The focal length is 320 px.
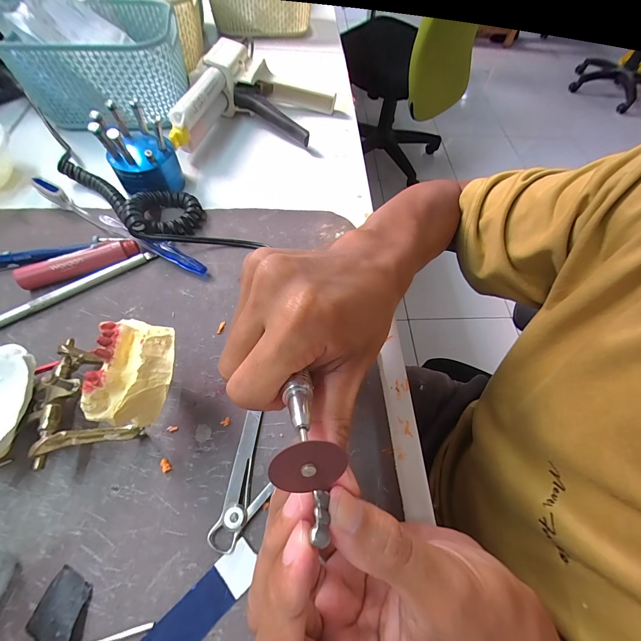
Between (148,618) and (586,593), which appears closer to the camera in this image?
(148,618)

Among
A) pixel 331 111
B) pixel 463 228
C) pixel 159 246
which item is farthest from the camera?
pixel 331 111

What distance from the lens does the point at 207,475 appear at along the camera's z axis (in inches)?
7.80

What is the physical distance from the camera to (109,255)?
26.1 centimetres

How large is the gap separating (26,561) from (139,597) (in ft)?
0.217

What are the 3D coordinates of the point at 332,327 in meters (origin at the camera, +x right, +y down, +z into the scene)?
(0.005, 0.003, 0.133)

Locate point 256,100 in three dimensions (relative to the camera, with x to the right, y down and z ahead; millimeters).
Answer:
(-73, -250, 364)

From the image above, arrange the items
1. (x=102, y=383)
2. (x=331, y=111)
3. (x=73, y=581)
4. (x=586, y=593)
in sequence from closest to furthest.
(x=102, y=383), (x=73, y=581), (x=586, y=593), (x=331, y=111)

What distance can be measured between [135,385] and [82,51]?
1.129 ft

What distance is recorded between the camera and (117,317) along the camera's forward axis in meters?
0.248

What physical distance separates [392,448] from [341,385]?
0.301 feet

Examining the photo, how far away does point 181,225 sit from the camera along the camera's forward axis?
0.287m

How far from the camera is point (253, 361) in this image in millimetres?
133

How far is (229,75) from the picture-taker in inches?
13.92

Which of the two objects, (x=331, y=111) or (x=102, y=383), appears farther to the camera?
(x=331, y=111)

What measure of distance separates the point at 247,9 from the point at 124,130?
0.340 meters

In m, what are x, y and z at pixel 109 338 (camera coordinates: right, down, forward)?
(-0.102, 0.009, 0.154)

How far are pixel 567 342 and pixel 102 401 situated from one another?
333mm

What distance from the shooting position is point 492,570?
13.1 centimetres

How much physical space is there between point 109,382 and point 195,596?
0.401ft

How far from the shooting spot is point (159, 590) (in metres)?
0.170

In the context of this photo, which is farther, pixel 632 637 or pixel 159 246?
pixel 159 246

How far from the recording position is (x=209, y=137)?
378 millimetres
